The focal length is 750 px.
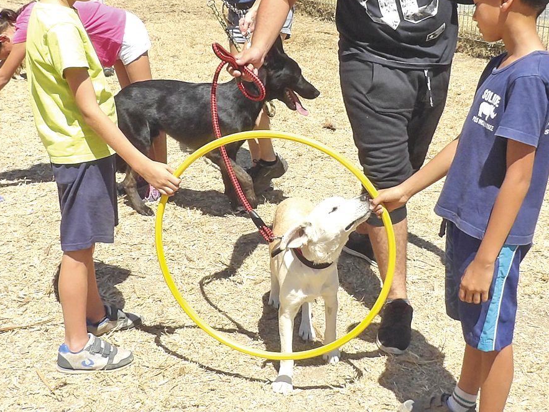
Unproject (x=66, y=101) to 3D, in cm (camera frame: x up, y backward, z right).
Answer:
(43, -305, -85)

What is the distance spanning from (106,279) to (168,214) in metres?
0.94

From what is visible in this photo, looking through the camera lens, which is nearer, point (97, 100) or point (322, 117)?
point (97, 100)

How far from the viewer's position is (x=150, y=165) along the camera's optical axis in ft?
9.54

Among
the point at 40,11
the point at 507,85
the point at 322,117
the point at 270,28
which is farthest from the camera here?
the point at 322,117

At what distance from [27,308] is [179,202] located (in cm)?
159

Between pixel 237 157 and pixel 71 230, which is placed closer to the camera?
pixel 71 230

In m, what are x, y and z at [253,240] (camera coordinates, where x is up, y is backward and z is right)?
(-0.21, -4.69, -0.13)

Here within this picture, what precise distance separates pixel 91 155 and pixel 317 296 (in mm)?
1104

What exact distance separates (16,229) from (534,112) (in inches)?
136

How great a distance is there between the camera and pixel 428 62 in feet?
10.9

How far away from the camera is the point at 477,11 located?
237 centimetres

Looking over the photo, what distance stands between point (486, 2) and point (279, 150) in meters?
4.19

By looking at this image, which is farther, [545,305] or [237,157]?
[237,157]

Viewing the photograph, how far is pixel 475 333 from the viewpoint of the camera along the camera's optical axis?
2539 mm

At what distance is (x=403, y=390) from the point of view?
3.30 meters

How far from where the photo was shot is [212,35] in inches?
405

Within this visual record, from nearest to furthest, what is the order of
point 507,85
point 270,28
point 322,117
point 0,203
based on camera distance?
1. point 507,85
2. point 270,28
3. point 0,203
4. point 322,117

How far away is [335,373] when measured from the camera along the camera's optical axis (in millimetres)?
3431

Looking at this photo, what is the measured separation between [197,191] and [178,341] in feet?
6.49

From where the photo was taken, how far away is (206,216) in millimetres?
5040

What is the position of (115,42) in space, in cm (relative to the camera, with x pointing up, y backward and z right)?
(115, -521, -111)

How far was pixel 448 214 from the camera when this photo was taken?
99.1 inches
